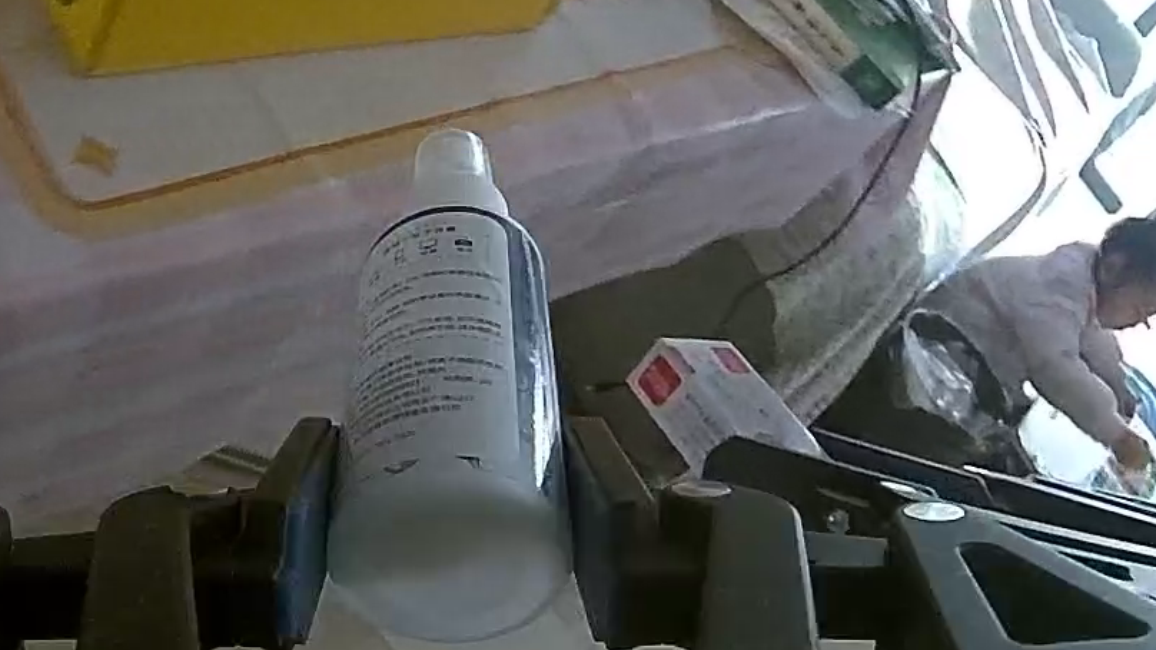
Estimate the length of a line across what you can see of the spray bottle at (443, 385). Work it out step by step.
Actual span ≈ 2.8 cm
Opposite edges: (350, 376), (557, 397)
Span in pixels = √((557 - 350)² + (397 - 376)²) = 208 px
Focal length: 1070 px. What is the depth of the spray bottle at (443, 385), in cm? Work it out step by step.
Depth = focal length × actual span / span in pixels = 1070 × 2.8 / 208 = 14.4 cm
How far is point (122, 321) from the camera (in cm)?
31.2
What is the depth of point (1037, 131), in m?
2.280
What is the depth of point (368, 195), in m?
0.377
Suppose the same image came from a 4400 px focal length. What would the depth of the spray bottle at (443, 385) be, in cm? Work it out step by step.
Depth = focal length × actual span / span in pixels = 4400 × 2.8 / 208 = 59.2 cm
